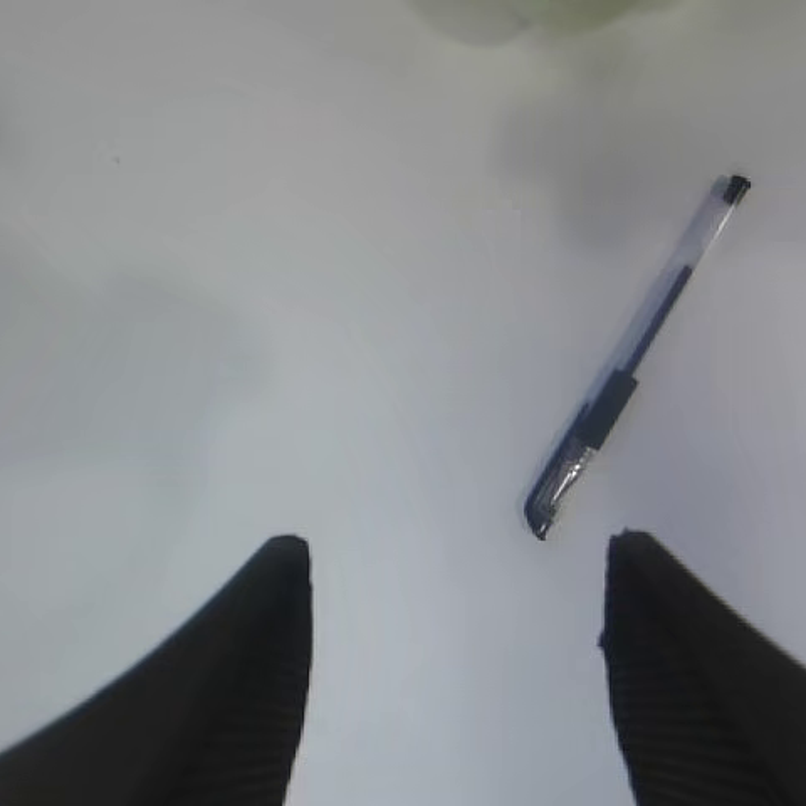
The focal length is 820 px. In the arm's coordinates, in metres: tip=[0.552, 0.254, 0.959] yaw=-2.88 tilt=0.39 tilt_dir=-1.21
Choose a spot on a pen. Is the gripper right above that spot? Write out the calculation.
Pen: pixel (585, 437)
Spot straight below the gripper: (471, 468)
Error right in the picture: about 0.041 m
Error up in the picture: about 0.013 m
Picture right, in the arm's axes = (cos(yaw), sin(yaw)) = (cos(-2.88), sin(-2.88)) = (-0.966, -0.259)
Picture up, in the arm's axes = (-sin(yaw), cos(yaw)) = (0.259, -0.966)
Move = error right * picture right + error up * picture up = 0.041 * (-0.966, -0.259) + 0.013 * (0.259, -0.966) = (-0.036, -0.023) m
Target = tip + move = (0.552, 0.254) + (-0.036, -0.023) = (0.516, 0.231) m
Length of the move = sqrt((-0.036)^2 + (-0.023)^2) = 0.043 m
Lined up (within 0.02 m)? 0.043 >= 0.02, so no
